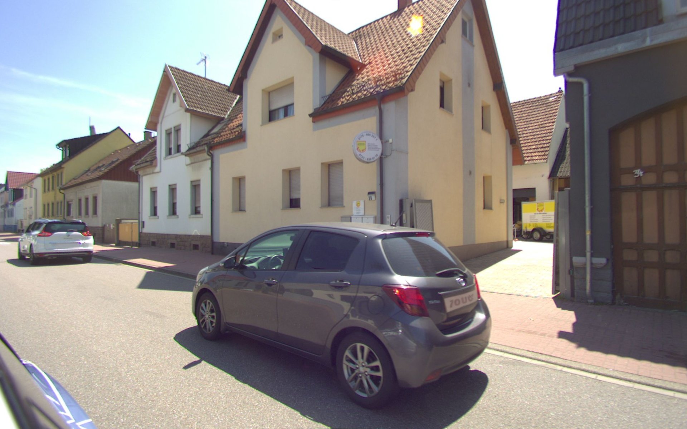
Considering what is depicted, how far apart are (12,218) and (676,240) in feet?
247

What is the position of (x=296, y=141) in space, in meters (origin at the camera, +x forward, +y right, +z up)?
(11.59, -1.35, 2.26)

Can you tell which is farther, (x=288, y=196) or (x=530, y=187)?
(x=530, y=187)

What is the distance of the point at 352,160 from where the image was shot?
10.0 metres

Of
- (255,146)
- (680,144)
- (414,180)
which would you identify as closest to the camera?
(680,144)

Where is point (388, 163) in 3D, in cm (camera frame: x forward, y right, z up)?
(914, 128, 123)

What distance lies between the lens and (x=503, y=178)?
49.3ft

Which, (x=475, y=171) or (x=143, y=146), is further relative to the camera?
(x=143, y=146)

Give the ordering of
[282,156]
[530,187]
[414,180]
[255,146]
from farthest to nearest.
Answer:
[530,187] → [255,146] → [282,156] → [414,180]

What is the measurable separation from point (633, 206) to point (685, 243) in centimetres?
88

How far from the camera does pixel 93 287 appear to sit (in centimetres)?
828

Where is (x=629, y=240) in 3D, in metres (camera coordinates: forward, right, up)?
(6.25, 5.10, -0.47)

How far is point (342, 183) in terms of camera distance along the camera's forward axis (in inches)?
420

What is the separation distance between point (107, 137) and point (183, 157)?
25038mm

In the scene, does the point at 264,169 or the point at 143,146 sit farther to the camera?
the point at 143,146

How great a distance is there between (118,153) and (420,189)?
111ft

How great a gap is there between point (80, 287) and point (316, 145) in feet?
22.9

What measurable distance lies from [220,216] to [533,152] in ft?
60.0

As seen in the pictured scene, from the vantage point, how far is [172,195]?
18513 millimetres

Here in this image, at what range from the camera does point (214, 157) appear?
593 inches

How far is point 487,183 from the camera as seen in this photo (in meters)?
14.2

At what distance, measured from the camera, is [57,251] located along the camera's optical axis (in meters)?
12.0

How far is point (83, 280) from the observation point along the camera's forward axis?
30.7 ft
